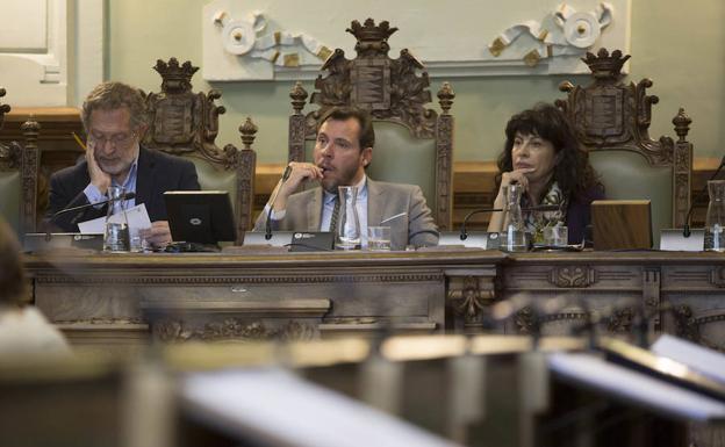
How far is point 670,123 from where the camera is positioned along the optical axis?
971 cm

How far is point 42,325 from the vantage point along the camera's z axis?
261 centimetres

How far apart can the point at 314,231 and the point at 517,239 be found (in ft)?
2.34

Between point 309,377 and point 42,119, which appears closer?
point 309,377

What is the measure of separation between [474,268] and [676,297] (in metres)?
0.69

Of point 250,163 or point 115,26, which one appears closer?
point 250,163

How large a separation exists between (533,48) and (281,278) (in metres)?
3.81

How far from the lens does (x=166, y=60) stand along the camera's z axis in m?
10.1

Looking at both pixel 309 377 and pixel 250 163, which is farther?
pixel 250 163

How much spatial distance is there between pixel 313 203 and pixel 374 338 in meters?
5.86

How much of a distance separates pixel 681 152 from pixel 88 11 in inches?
125

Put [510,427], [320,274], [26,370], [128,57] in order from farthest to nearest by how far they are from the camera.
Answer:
1. [128,57]
2. [320,274]
3. [510,427]
4. [26,370]

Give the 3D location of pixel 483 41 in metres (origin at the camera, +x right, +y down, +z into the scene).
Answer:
(0.55, -0.83, 9.76)

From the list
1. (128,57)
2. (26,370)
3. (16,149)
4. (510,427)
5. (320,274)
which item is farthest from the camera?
(128,57)

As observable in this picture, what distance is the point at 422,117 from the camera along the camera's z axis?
8.53m

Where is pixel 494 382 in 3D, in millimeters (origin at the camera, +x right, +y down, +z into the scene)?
(147, 177, 2394)

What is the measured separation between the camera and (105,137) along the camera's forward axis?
8177mm

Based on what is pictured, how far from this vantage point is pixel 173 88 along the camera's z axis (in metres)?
8.67

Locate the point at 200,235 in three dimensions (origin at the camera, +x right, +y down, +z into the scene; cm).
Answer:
(-52, 4, 695)

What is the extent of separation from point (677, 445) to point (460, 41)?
6531 millimetres

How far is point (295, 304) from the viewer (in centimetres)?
602

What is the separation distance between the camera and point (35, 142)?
342 inches

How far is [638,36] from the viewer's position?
31.9ft
